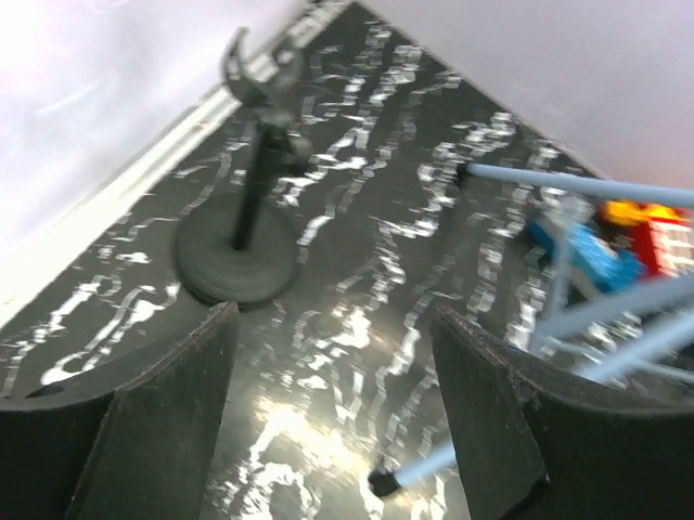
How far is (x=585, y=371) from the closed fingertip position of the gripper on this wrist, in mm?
214

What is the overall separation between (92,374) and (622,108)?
647mm

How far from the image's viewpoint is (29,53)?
0.874 feet

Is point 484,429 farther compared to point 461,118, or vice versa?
point 461,118

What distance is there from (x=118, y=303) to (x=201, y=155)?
0.17 meters

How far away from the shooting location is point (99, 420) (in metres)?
0.06

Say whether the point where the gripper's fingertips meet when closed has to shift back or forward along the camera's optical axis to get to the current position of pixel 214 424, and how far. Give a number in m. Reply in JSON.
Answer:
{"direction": "back", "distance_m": 0.027}

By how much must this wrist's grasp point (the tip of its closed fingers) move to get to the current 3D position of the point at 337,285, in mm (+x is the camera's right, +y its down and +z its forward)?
(1, 3, 269)

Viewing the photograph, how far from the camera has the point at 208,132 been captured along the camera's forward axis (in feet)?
1.45

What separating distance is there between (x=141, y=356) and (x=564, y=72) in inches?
24.17

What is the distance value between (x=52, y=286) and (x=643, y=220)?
0.66 meters

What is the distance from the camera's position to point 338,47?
54.9 centimetres

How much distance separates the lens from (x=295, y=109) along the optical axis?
19.22 inches

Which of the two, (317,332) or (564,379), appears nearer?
(564,379)

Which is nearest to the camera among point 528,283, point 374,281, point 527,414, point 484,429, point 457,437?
point 527,414

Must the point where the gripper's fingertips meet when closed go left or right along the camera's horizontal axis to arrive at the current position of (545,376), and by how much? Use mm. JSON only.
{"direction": "right", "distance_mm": 44}

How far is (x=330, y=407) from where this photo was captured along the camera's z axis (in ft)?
1.22

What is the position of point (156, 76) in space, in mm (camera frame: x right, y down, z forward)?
(-170, -174, 392)

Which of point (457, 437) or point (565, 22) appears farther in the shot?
point (565, 22)

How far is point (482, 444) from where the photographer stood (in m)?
0.10

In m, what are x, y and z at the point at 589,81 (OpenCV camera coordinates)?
(0.317, -0.230, 0.531)

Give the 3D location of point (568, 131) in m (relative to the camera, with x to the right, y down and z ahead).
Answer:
(0.322, -0.185, 0.589)

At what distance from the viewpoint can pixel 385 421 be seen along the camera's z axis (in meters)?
0.38

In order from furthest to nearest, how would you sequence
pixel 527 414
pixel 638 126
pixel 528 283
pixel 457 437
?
pixel 638 126 → pixel 528 283 → pixel 457 437 → pixel 527 414

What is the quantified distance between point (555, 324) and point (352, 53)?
1.349 feet

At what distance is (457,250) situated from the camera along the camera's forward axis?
0.48 m

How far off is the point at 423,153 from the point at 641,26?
270 millimetres
